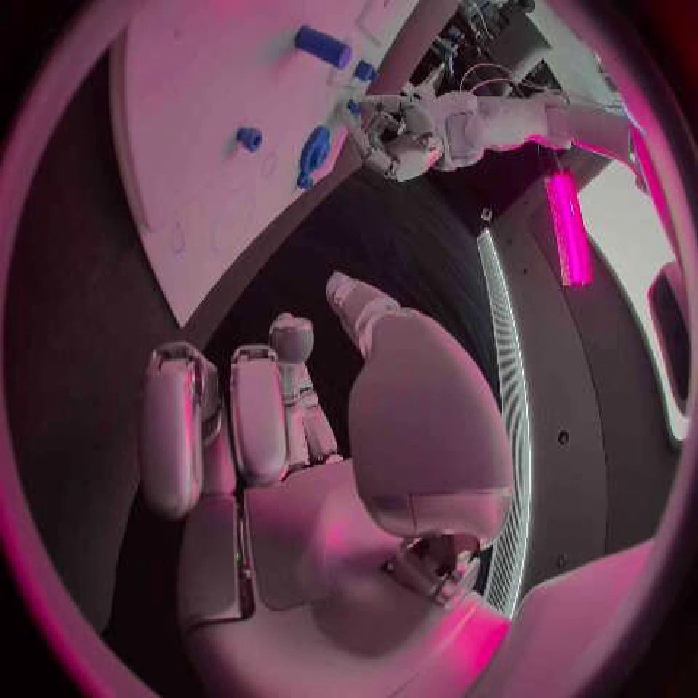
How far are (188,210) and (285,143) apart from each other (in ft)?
0.415

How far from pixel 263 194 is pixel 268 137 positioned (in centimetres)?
6.5

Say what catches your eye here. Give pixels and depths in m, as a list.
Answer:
- gear (313, 153): 0.221 m

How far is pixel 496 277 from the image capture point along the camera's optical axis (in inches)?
89.60

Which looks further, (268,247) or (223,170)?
(268,247)

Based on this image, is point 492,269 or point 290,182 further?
point 492,269

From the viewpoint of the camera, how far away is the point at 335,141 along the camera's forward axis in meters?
0.278

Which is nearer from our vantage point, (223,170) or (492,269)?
(223,170)

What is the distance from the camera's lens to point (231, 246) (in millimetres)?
192

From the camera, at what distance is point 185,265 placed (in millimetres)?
129

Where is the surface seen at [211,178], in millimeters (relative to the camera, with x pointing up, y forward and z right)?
(102, 105, -99)

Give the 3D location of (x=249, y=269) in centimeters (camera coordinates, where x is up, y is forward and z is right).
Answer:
(10.4, 29.3, -15.6)

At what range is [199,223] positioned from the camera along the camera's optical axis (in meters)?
0.121

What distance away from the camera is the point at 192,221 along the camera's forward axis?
112 millimetres

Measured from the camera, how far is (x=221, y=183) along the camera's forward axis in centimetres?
11.9

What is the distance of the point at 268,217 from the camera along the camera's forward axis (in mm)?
239

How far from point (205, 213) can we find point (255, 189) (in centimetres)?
7.0

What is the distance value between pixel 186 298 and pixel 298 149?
0.193m
